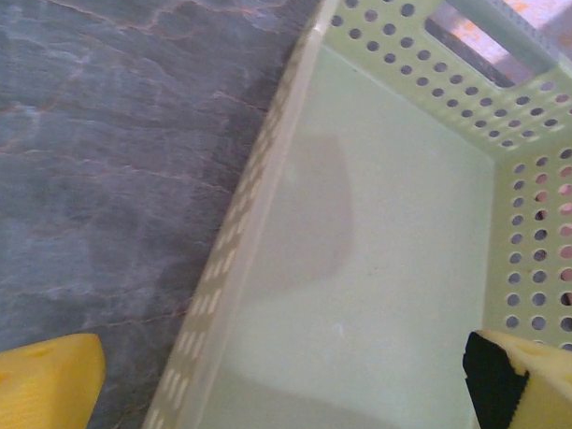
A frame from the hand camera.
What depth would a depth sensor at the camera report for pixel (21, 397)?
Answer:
It's about 6.6 cm away.
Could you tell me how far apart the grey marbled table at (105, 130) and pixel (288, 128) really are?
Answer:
I'd say 9.9 cm.
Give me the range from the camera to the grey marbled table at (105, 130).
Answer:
It's roughly 17.3 cm from the lens.
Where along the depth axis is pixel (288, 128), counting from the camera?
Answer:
Roughly 12.7 cm from the viewpoint.
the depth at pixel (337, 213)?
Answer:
Somewhere near 22.2 cm.
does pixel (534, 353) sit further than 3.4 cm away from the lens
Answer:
yes
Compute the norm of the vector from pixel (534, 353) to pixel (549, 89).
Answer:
Best guess: 22.3 cm.
